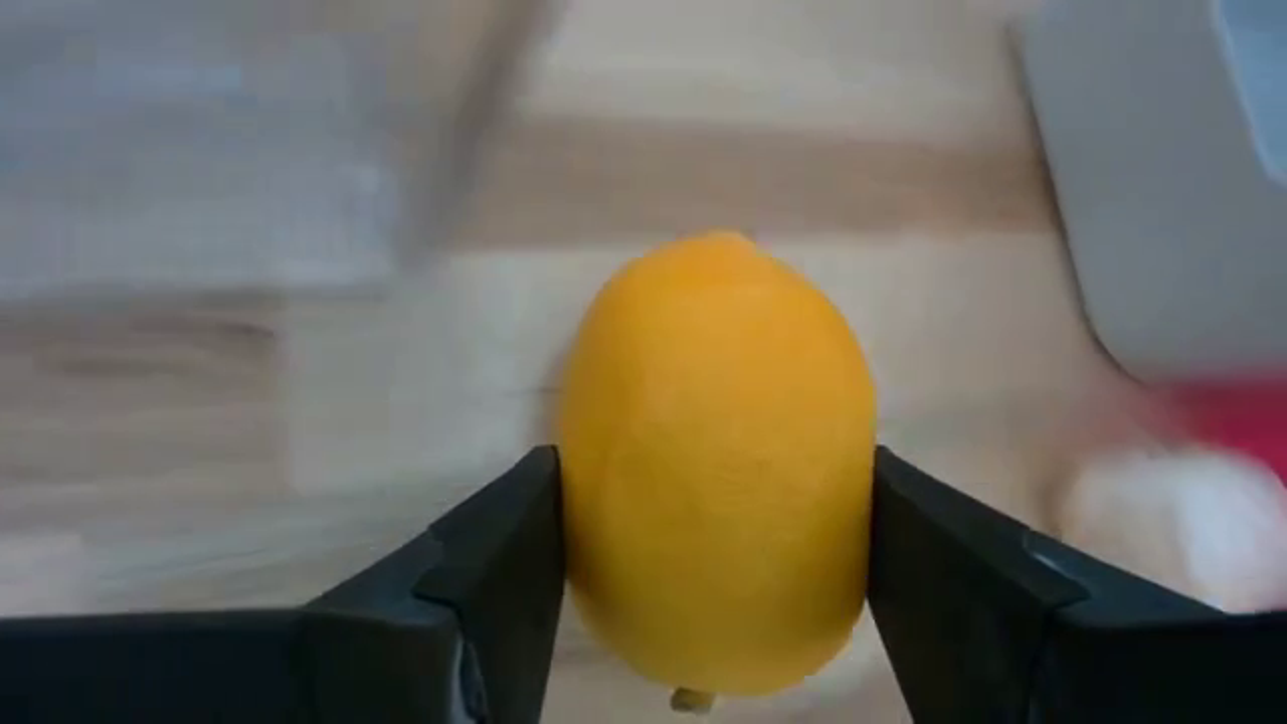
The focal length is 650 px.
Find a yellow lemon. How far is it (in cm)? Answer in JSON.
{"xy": [716, 405], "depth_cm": 8.7}
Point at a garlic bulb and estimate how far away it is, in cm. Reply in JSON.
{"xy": [1173, 513], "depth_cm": 13.4}
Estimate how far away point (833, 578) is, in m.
0.090
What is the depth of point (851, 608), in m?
0.093
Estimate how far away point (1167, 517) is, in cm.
13.5
